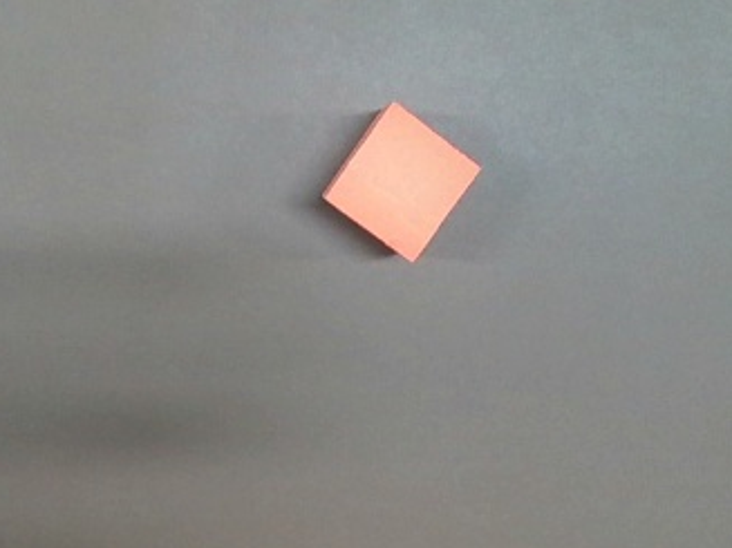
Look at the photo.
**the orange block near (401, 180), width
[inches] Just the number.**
2.4

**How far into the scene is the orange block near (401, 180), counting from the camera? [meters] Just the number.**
0.463

